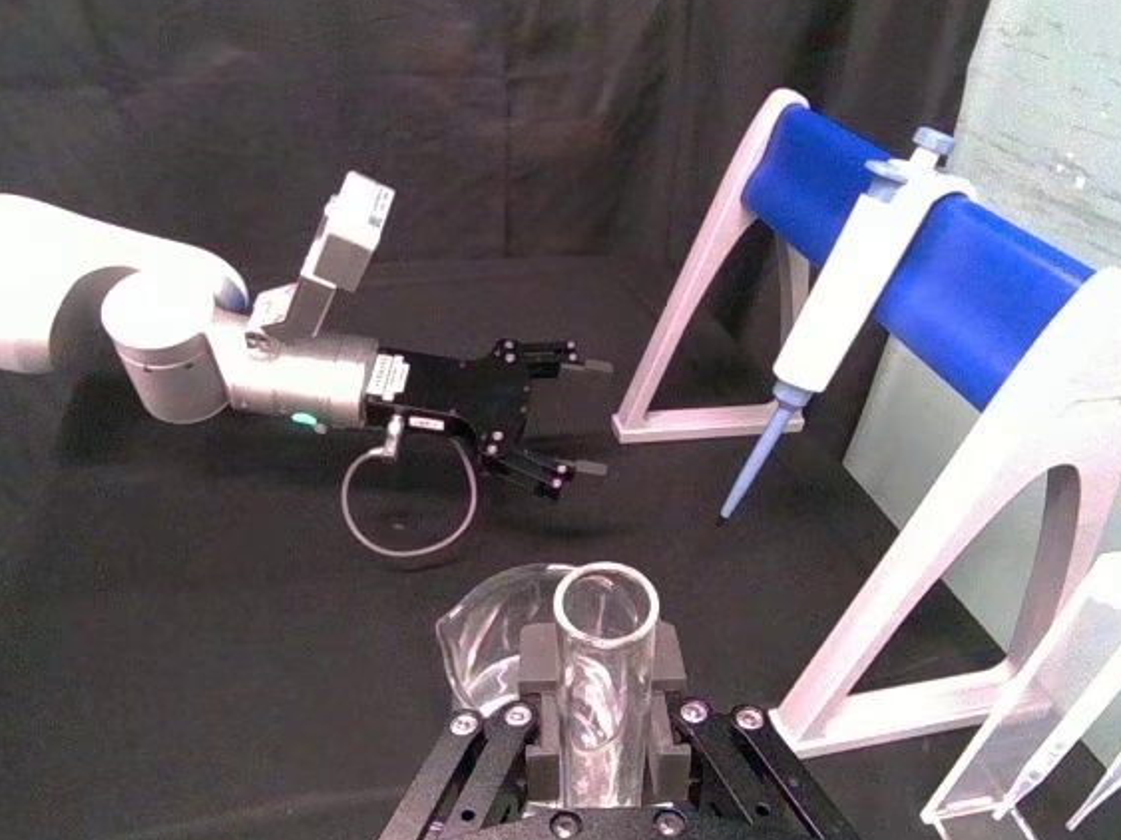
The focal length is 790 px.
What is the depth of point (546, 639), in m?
0.15
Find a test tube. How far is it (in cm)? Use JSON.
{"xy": [604, 602], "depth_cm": 14.5}
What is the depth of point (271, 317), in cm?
42.9
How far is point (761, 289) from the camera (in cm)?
98.2
